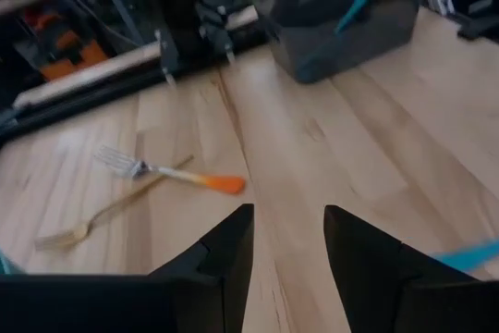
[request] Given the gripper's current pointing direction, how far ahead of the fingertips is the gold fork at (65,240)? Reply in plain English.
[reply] About 6.9 in.
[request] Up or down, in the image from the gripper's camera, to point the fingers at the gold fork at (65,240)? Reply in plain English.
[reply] Shift down.
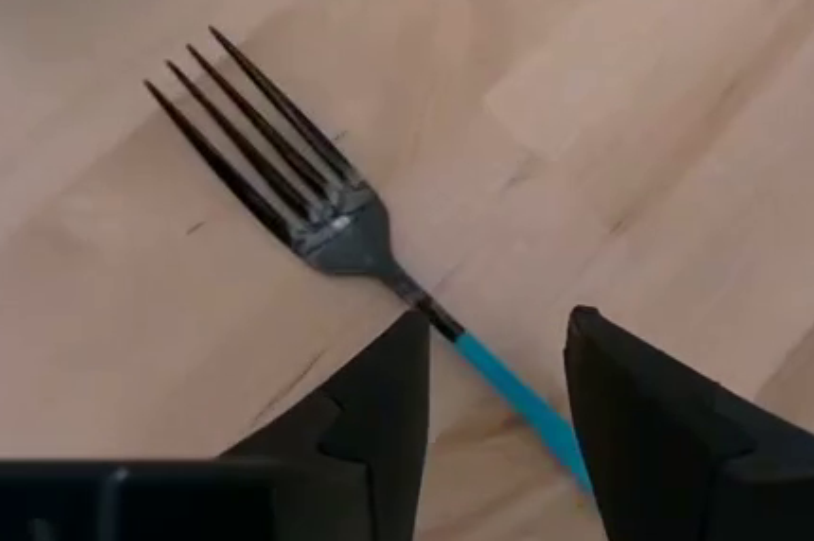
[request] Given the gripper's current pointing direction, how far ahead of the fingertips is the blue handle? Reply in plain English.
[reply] About 0.3 in.
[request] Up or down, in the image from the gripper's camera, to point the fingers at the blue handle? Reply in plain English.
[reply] Shift down.
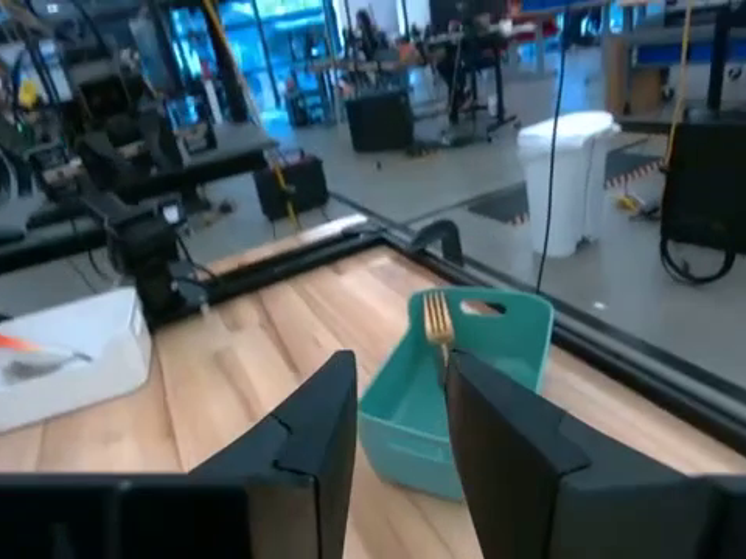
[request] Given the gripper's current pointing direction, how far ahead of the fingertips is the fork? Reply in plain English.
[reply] About 13.9 in.
